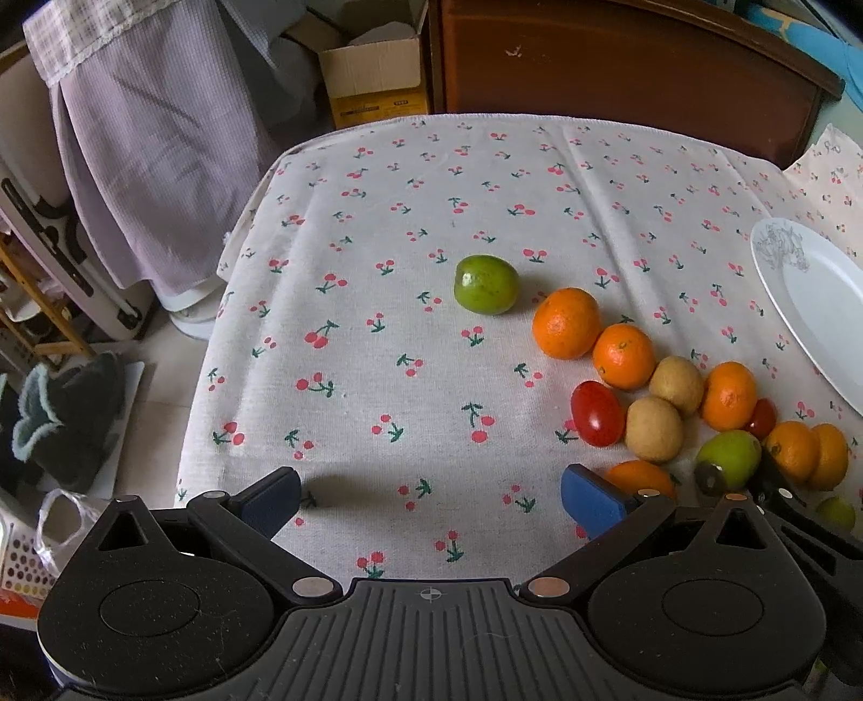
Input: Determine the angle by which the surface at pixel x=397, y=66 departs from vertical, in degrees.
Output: 7
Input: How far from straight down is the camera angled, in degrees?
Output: 35
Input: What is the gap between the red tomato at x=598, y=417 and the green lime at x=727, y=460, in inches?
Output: 1.4
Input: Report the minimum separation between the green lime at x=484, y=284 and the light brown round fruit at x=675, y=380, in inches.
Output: 2.8
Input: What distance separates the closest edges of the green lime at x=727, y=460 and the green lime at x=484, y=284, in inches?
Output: 4.2
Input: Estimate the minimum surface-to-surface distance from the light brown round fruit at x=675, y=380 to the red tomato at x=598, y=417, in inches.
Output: 0.7
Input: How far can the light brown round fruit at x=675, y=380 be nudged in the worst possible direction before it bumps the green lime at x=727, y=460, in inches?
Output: 0.6
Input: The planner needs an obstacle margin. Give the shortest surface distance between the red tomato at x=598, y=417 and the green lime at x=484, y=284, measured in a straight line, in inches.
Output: 2.0
